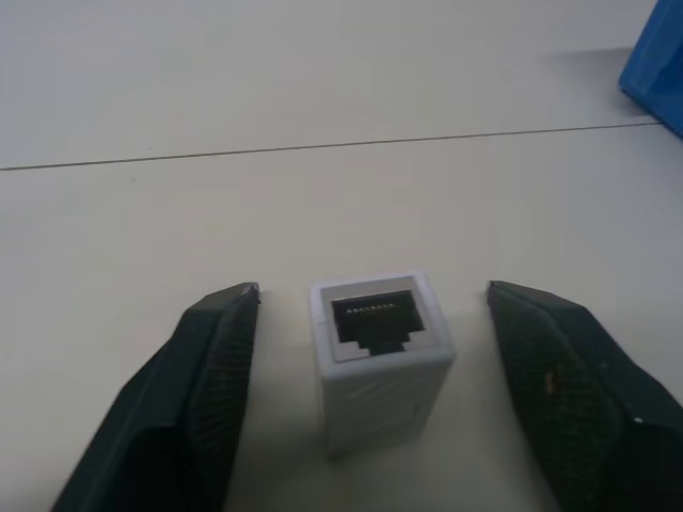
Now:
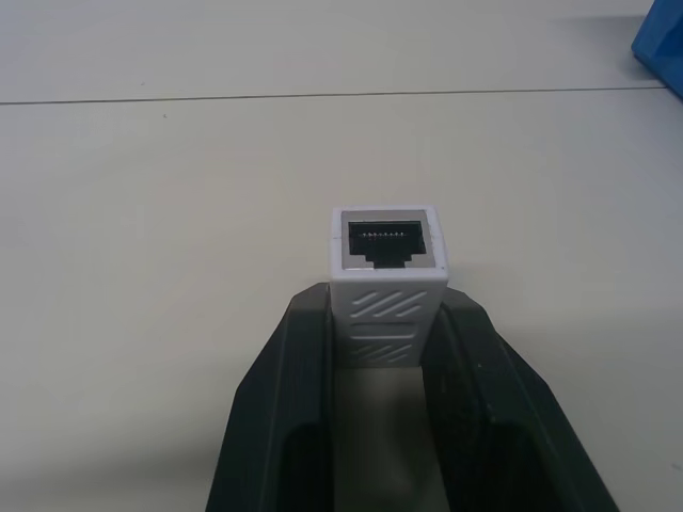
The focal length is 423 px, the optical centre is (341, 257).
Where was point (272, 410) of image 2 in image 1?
on the gripper
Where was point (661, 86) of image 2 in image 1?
[655, 122]
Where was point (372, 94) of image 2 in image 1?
[354, 140]
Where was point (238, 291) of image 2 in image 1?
hidden
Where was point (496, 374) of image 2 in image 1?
on the gripper
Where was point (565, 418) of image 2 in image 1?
on the gripper
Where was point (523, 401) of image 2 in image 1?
on the gripper
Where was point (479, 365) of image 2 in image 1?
on the gripper
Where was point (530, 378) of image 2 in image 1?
on the gripper
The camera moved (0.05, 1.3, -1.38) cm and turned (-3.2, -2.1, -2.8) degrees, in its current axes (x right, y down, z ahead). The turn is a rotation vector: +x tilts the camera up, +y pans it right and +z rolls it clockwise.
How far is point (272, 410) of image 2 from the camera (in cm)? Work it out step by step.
Match in image 1: it moves with the camera, so can't triangulate
Depth ≈ 6.1 cm
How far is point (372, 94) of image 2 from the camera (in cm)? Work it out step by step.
Match in image 1: (354, 140)
Lens distortion: small
With the camera's turn undone = (354, 140) rotated by (3.2, 2.1, 2.8) degrees = (376, 115)
Parallax in y = 115 - 94 = 21 px
Pixels from centre = 115 - 257 = -142 px
Depth = (focal length · move down - pixels from centre · move ahead) / parallax = (423 · 1.3 - (-142) · (-1.38)) / 21 = (549.9 - 195.96) / 21 = 353.94 / 21 = 16.9 cm
